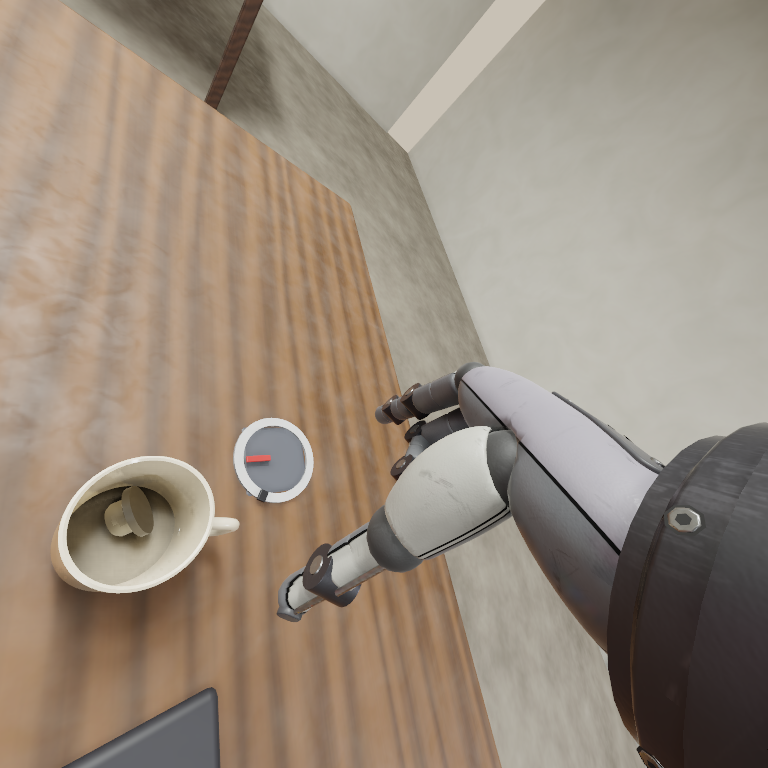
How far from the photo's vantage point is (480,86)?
13.552ft

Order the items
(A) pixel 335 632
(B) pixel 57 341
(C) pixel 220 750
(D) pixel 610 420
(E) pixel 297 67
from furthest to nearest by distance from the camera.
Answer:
(E) pixel 297 67 > (D) pixel 610 420 > (A) pixel 335 632 > (B) pixel 57 341 > (C) pixel 220 750

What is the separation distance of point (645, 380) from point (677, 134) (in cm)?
213.1

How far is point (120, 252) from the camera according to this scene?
1.378ft

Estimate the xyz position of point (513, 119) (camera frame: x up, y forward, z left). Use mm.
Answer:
(3145, 3762, -1540)

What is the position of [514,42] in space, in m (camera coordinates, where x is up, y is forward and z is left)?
(4.173, 3.866, -1.595)

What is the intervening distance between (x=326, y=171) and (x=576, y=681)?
4.322 metres

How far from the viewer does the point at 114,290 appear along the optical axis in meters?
0.396

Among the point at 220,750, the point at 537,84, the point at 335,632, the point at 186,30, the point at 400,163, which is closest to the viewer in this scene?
the point at 220,750

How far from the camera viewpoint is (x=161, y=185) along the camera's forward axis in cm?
50.9

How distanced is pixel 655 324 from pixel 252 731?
348.5cm

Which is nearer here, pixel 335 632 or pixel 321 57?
pixel 335 632

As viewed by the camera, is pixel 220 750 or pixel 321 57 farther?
pixel 321 57

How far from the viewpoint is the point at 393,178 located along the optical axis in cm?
389.0

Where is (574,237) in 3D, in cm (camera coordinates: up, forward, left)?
(146.8, 317.0, -190.9)

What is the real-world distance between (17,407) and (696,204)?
3973 mm

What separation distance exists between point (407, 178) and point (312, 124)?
182.8cm

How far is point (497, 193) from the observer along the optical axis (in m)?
3.797

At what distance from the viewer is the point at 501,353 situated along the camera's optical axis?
3546 millimetres

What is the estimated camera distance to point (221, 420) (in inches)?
16.74

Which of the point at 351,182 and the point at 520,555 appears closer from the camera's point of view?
the point at 520,555

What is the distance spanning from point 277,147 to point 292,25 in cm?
235.8

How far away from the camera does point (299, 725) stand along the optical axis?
13.79 inches
